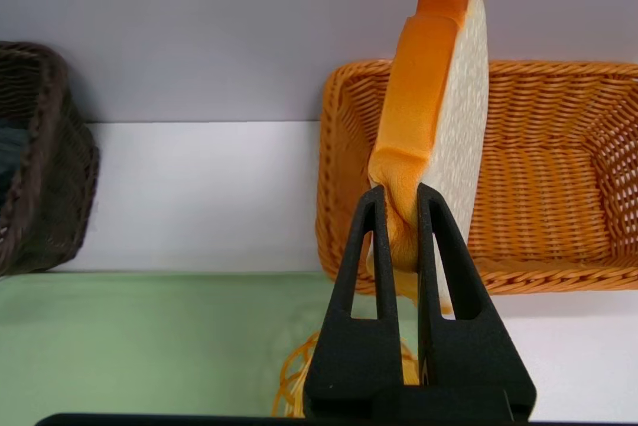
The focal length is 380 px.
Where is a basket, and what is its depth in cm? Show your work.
Pixel: (38, 237)
Endpoints: (40, 45), (40, 270)
Apparent span = 270 - 45 = 225 px
Actual span: about 18.2 cm
Depth = focal length * actual span / apparent span = 380 * 18.2 / 225 = 30.7 cm
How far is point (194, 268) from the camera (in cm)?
34.3
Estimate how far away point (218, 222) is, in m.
0.362
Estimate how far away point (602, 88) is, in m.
0.335
